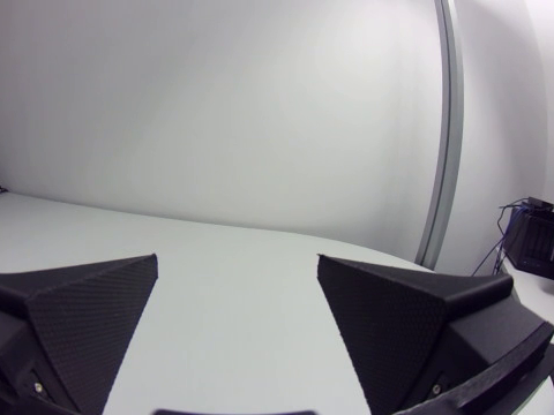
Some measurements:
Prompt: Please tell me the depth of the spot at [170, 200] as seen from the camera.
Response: ~75.6 centimeters

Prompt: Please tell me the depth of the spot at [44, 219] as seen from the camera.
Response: ~52.5 centimeters

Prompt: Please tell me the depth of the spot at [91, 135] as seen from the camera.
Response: ~66.3 centimeters

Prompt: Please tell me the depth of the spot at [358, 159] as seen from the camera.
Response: ~79.9 centimeters

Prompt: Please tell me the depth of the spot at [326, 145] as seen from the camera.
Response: ~77.4 centimeters

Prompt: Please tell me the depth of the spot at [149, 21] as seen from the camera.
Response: ~59.0 centimeters

